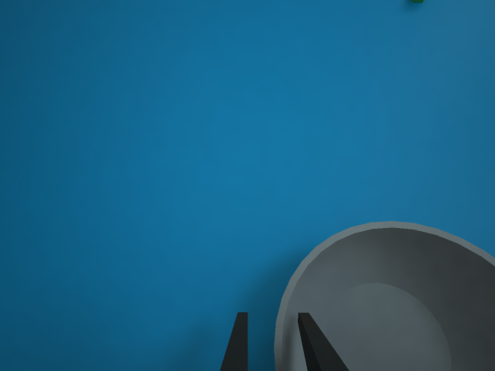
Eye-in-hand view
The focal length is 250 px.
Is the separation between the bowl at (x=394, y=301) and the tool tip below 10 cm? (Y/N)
Y
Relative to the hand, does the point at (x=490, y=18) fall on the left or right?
right
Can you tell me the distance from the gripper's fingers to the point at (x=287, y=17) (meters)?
0.250
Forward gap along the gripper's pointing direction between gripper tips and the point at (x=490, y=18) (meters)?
0.127
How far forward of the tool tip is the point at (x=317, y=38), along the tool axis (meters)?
0.144
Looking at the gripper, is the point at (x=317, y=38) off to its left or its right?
right
